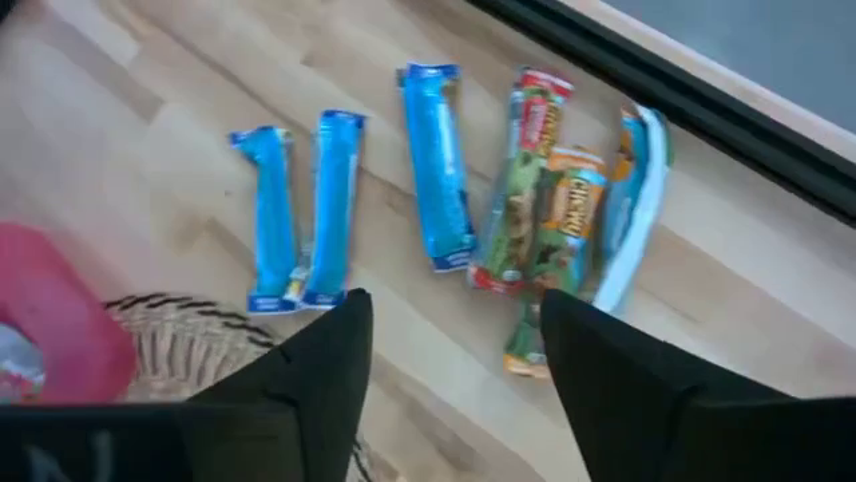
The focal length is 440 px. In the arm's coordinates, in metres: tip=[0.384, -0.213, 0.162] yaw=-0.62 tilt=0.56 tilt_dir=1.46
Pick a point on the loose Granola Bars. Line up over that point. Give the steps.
Loose Granola Bars: at (542, 214)
Going straight down, the gripper lands at: (519, 300)
Error right in the picture ~ 0.014 m
Error up in the picture ~ 0.048 m
Picture right, in the arm's axes = (cos(yaw), sin(yaw)) = (cos(-0.62), sin(-0.62)) = (0.814, -0.581)
Picture up, in the arm's axes = (-sin(yaw), cos(yaw)) = (0.581, 0.814)
Move = error right * picture right + error up * picture up = 0.014 * (0.814, -0.581) + 0.048 * (0.581, 0.814) = (0.039, 0.031) m
Goal = tip + move = (0.384, -0.213) + (0.039, 0.031) = (0.423, -0.182) m
Length of the move = sqrt(0.039**2 + 0.031**2) = 0.050 m
Lined up to begin with (within 0.02 m)? 0.050 >= 0.02, so no
